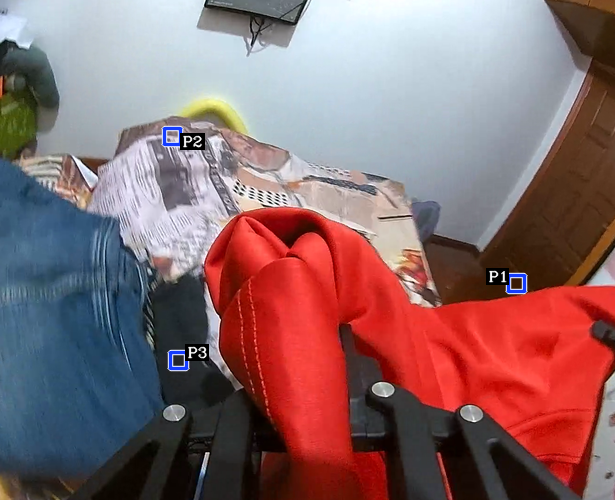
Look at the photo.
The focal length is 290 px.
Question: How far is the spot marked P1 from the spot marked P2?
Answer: Around 7.0 feet.

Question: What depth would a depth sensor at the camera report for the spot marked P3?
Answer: Around 0.8 feet.

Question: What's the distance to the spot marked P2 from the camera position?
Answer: Around 1.6 feet.

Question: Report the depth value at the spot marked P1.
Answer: Around 5.3 feet.

